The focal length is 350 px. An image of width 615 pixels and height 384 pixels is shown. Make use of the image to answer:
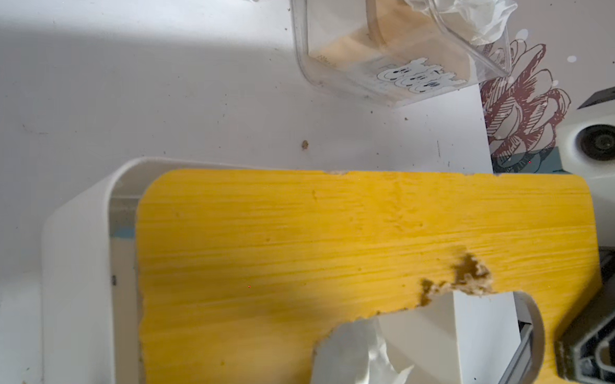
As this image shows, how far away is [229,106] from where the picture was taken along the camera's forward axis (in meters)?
0.236

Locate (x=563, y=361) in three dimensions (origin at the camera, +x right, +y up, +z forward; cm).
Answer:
(9.6, -6.1, 15.2)

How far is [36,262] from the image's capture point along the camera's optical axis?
0.454 feet

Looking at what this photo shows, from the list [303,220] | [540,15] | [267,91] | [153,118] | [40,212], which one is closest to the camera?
[303,220]

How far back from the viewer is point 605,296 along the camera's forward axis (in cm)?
17.2

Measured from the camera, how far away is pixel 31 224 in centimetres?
13.9

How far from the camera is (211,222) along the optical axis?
0.083m

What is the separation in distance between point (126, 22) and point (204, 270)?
16.8cm

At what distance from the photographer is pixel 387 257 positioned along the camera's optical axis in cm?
11.2

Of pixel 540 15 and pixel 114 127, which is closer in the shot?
pixel 114 127

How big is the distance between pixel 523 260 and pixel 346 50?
191 mm

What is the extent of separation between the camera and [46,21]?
154mm

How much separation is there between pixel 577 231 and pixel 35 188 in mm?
241

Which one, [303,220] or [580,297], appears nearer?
[303,220]

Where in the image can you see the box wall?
(73, 244)

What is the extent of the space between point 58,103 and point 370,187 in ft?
0.491

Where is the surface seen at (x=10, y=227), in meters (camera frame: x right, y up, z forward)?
(-0.128, -0.014, 0.132)

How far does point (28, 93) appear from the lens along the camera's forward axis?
0.145 m
